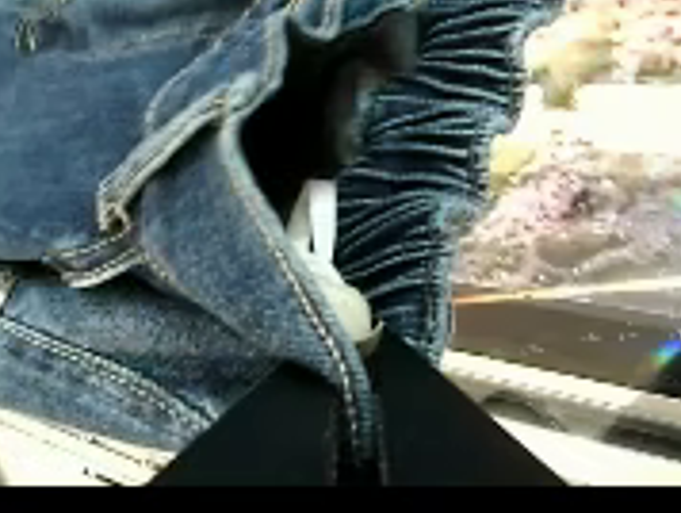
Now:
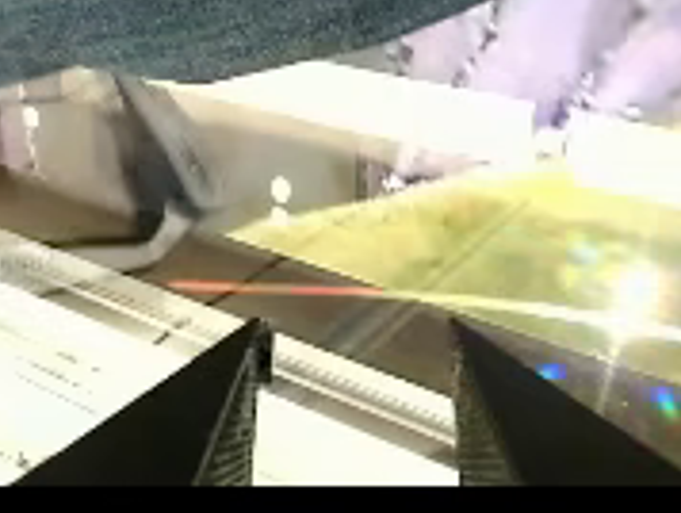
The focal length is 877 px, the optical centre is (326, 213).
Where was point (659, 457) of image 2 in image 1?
on the gripper
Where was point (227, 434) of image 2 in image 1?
on the gripper
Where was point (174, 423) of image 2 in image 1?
on the gripper
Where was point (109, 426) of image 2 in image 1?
on the gripper
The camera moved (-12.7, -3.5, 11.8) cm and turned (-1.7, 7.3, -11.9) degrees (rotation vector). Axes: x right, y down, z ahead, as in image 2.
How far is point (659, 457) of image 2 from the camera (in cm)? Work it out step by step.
Match in image 1: it moves with the camera, so can't triangulate
Estimated depth: about 11.1 cm
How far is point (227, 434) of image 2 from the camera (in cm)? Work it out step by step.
Match in image 1: it moves with the camera, so can't triangulate
Estimated depth: about 13.3 cm
